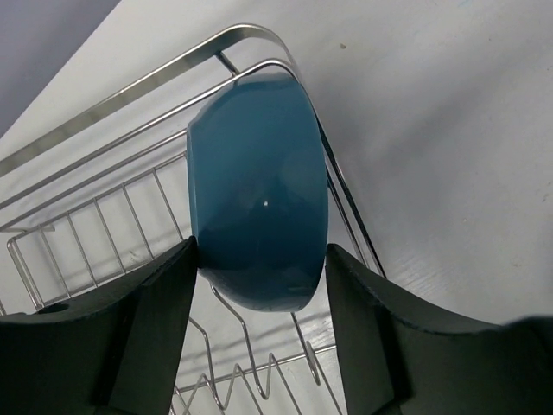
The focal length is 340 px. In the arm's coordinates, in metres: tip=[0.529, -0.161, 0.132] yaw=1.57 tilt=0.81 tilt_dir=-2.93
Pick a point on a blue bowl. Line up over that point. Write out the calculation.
Blue bowl: pixel (256, 156)
Spot straight below the gripper: (261, 249)
Error right in the image ≈ 0.002 m
Error up in the image ≈ 0.040 m
Image right, in the arm's axes = (cos(yaw), sin(yaw)) = (cos(1.57), sin(1.57)) = (0.001, 1.000)
Image up, in the arm's axes = (-sin(yaw), cos(yaw)) = (-1.000, 0.001)
Move = error right * image right + error up * image up = 0.002 * (0.001, 1.000) + 0.040 * (-1.000, 0.001) = (-0.040, 0.002) m
Target = tip + move = (0.529, -0.161) + (-0.040, 0.002) = (0.489, -0.159) m
Distance to move = sqrt((-0.040)^2 + 0.002^2) = 0.040 m
Lined up before the move (within 0.02 m)? 0.040 >= 0.02, so no
